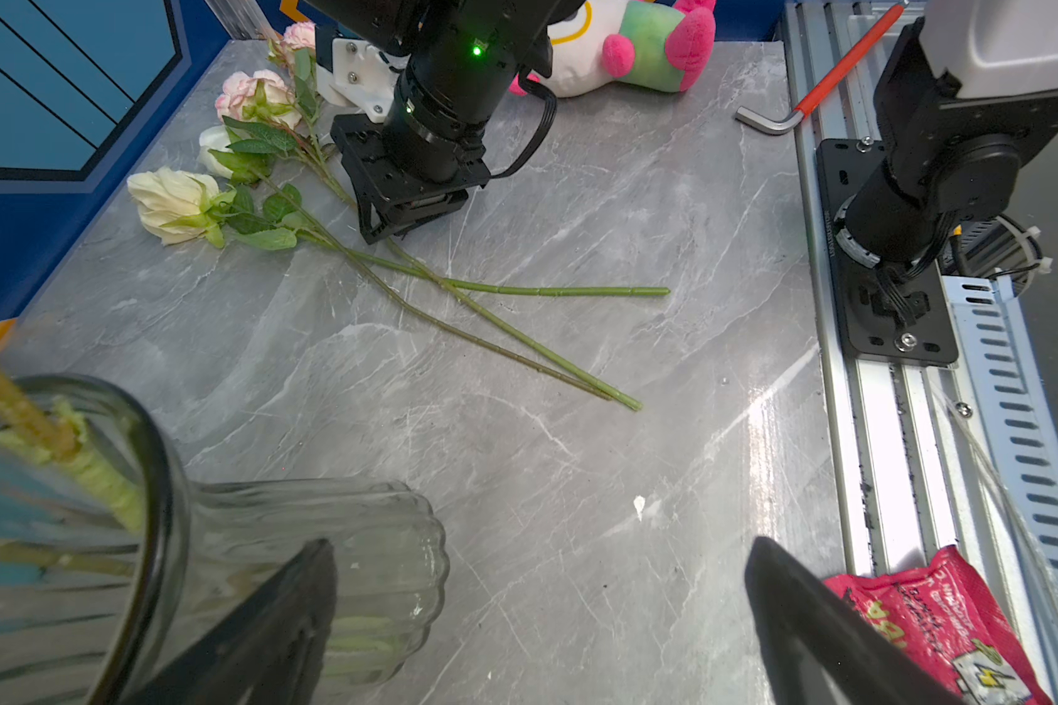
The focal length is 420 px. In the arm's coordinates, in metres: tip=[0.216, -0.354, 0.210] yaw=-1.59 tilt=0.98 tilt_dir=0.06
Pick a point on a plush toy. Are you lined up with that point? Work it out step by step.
Plush toy: pixel (626, 39)
Spot straight below the gripper: (575, 568)
Error right in the image ≈ 0.070 m
Error up in the image ≈ 0.397 m
Image right, in the arm's axes = (cos(yaw), sin(yaw)) = (cos(-1.59), sin(-1.59)) = (-0.019, -1.000)
Image up, in the arm's axes = (-sin(yaw), cos(yaw)) = (1.000, -0.019)
Move = error right × image right + error up × image up = 0.070 × (-0.019, -1.000) + 0.397 × (1.000, -0.019) = (0.396, -0.078) m
New position = tip + move = (0.216, -0.354) + (0.396, -0.078) = (0.612, -0.432) m
Distance to move = √(0.396² + (-0.078)²) = 0.404 m
Lined up (within 0.02 m)? 0.404 ≥ 0.02, so no
